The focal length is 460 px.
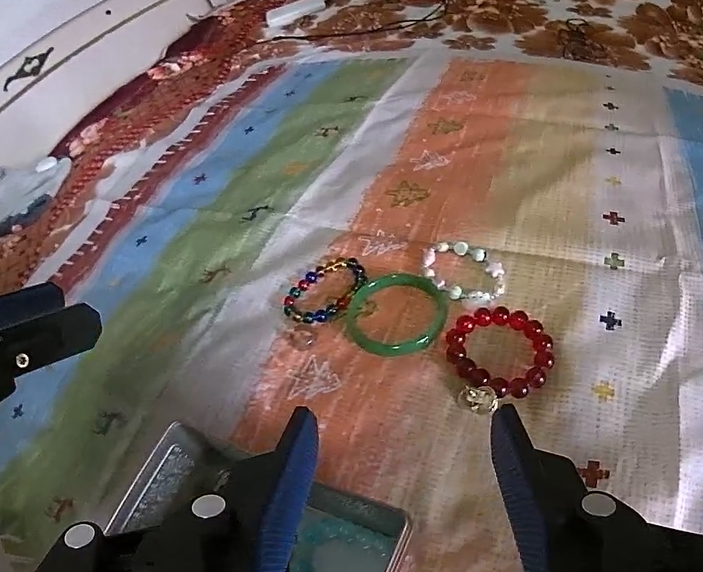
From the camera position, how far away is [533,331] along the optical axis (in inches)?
11.26

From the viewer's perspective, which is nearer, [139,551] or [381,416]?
[139,551]

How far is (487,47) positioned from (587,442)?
0.638 meters

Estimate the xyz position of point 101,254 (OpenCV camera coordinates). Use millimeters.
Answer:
(-299, -41, 482)

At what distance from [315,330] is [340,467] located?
4.29 inches

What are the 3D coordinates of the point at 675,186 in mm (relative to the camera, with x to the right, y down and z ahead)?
(306, -101, 350)

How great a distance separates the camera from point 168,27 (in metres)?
0.998

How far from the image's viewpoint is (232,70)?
2.602 ft

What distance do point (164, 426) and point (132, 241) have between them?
26.2cm

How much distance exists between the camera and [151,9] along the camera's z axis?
952 mm

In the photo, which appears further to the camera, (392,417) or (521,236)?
(521,236)

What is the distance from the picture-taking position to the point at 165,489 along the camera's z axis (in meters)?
0.223

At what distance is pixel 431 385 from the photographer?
0.284 m

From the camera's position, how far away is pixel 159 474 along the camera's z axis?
0.219 m

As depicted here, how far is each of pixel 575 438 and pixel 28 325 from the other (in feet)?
0.910

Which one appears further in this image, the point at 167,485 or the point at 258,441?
the point at 258,441

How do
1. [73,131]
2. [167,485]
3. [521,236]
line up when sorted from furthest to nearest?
1. [73,131]
2. [521,236]
3. [167,485]

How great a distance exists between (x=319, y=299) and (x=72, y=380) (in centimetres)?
24.0

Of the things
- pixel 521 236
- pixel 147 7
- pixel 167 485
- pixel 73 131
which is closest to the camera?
pixel 167 485

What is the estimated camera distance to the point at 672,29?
576mm

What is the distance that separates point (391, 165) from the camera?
46.1 cm

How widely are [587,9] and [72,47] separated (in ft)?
3.602

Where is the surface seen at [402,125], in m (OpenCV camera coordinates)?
(0.057, -0.190, 0.514)
